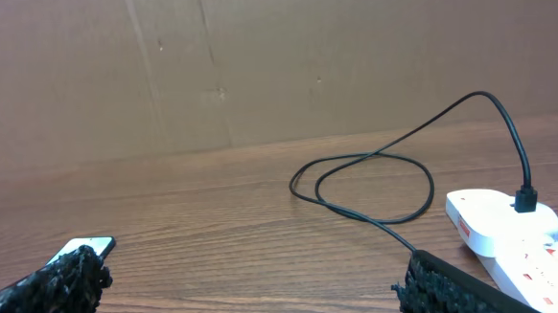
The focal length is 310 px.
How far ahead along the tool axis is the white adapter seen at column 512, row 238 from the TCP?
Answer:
131 millimetres
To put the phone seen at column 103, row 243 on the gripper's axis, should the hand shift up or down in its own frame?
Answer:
down
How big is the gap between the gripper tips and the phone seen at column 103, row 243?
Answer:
392 millimetres
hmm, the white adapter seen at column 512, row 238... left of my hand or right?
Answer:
right
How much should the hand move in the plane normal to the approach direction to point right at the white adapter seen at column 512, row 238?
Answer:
right by 210 millimetres / down by 101 millimetres
